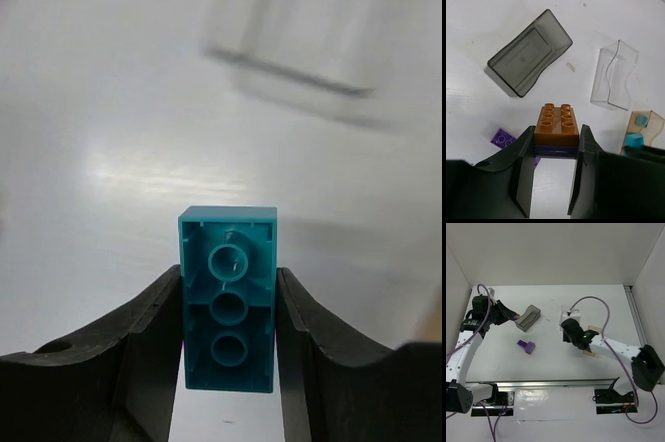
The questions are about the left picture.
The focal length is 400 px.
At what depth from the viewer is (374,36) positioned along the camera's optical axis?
0.771 ft

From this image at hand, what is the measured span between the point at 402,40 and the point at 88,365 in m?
0.251

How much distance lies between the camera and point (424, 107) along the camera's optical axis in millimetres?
231

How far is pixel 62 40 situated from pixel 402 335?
28.8cm

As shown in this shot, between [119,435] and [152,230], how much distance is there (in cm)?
19.0

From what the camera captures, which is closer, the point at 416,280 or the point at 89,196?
the point at 416,280

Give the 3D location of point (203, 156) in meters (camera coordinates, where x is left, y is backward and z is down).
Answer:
(0.011, -0.253, -0.041)

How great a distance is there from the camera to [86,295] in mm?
267

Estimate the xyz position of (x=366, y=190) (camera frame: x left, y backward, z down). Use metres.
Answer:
(-0.089, -0.237, -0.019)

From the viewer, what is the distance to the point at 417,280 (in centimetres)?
23.3

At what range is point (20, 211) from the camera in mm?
273

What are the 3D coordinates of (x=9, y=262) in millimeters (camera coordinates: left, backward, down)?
(142, -275, 28)

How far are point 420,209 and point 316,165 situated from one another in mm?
68

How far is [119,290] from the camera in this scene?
0.862 ft

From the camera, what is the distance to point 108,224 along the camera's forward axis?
26.3 cm

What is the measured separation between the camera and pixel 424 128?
23.1 centimetres

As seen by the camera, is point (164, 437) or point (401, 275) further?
point (401, 275)

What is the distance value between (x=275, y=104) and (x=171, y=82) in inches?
2.68

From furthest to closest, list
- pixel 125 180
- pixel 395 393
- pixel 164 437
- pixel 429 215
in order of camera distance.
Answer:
pixel 125 180 → pixel 429 215 → pixel 164 437 → pixel 395 393

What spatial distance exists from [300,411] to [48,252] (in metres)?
0.237

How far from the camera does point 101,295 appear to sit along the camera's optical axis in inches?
10.43

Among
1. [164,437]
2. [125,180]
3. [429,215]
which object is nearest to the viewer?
[164,437]

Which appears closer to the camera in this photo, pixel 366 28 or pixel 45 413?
pixel 45 413
